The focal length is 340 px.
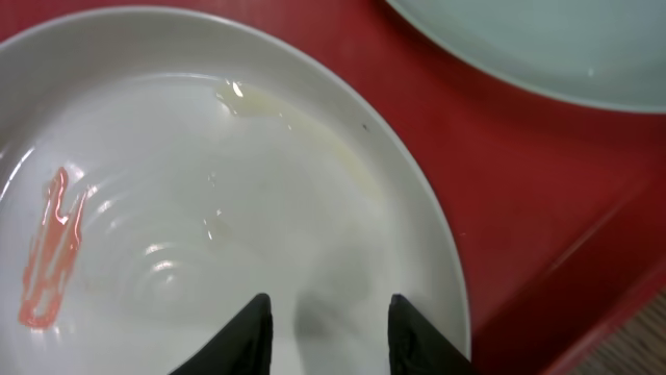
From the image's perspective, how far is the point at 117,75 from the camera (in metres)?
0.110

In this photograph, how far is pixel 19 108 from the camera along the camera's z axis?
10.9cm

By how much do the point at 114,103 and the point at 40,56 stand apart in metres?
0.022

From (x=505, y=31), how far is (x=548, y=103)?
25 mm

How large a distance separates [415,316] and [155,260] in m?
0.090

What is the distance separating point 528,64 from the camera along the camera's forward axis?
3.78 inches

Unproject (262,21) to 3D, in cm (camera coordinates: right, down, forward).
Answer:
(-2.2, -5.3, 10.8)

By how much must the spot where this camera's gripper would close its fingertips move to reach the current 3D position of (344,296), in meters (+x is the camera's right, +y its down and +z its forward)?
(0.005, 0.001, 0.015)

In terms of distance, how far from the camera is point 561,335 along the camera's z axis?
0.096 m

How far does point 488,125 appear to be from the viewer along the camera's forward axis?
0.103 meters

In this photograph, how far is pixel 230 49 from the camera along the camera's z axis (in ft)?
0.342

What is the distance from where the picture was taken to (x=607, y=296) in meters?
0.093

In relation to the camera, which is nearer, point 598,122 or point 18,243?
point 598,122

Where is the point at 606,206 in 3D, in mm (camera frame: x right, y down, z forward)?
(84, 6, 102)

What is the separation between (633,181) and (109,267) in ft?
0.568

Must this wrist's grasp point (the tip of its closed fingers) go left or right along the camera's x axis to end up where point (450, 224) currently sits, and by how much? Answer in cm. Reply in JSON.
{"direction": "right", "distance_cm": 3.9}

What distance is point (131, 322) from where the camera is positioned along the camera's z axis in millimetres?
120

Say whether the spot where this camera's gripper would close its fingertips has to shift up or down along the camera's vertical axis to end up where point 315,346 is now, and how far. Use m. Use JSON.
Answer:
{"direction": "down", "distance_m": 0.019}

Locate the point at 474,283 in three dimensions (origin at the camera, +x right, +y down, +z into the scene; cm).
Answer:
(4.7, 3.2, 10.9)

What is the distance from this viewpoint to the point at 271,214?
0.364ft

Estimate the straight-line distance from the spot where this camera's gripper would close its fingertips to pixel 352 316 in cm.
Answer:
1.9

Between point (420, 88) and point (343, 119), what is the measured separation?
26 millimetres

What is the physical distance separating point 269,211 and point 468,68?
3.04 inches

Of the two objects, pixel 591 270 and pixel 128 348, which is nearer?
pixel 591 270
